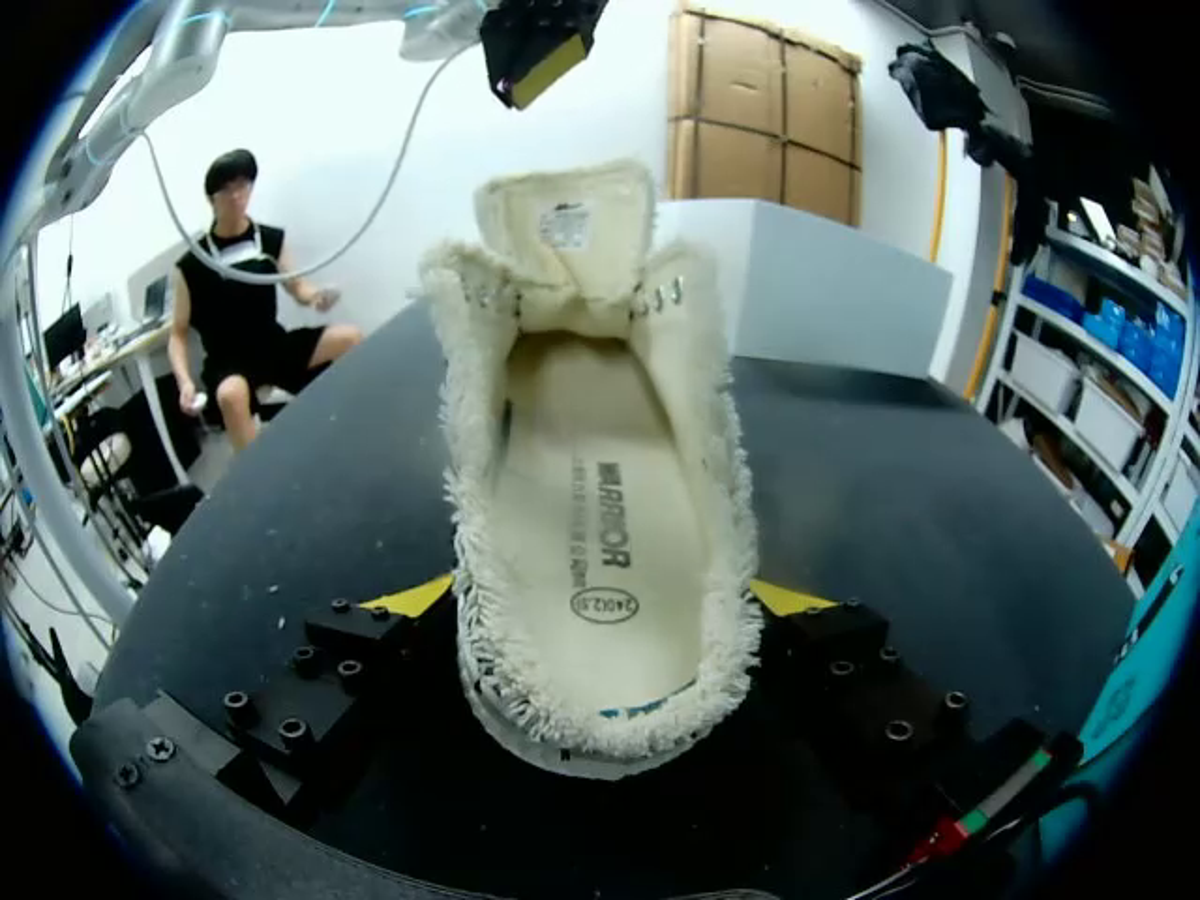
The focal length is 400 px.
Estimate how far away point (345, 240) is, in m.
1.229
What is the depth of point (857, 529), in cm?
15.5
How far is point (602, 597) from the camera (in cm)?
10.1
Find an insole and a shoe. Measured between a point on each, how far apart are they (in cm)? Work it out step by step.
Insole: at (597, 535), depth: about 11.9 cm
Shoe: at (597, 477), depth: about 13.7 cm
Gap in the image plane: about 1.6 cm
Depth gap = 13.7 - 11.9 = 1.8 cm
Total distance = sqrt(gap in the image plane^2 + depth gap^2) = sqrt(1.6^2 + 1.8^2) = 2.4 cm
